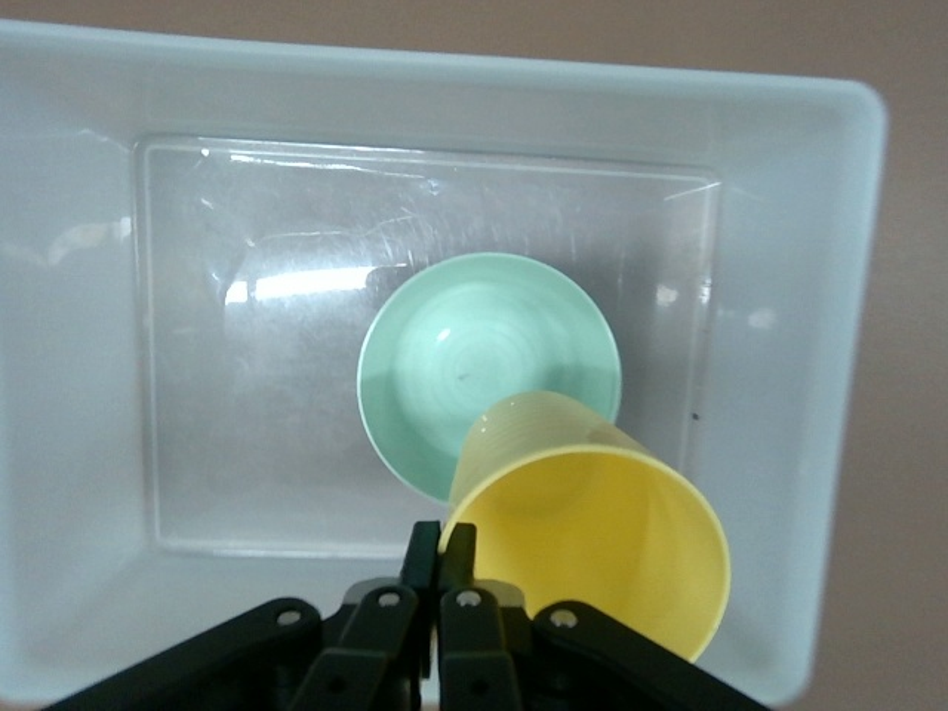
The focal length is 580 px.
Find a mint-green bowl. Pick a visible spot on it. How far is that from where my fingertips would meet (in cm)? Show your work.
Where the fingertips would meet: at (442, 578), depth: about 16.4 cm
Mint-green bowl: at (476, 356), depth: about 30.5 cm
Ahead = object depth - fingertip depth = 30.5 - 16.4 = 14.1 cm
Right of the fingertips: about 0.9 cm
Down from the fingertips: about -6.5 cm
Straight-line distance = sqrt(ahead^2 + right^2 + down^2) = sqrt(14.1^2 + 0.9^2 + (-6.5)^2) = 15.6 cm
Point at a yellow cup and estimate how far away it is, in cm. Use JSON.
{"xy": [591, 533], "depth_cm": 22.2}
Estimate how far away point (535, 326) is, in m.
0.304
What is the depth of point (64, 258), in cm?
23.7
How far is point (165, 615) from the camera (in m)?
0.260
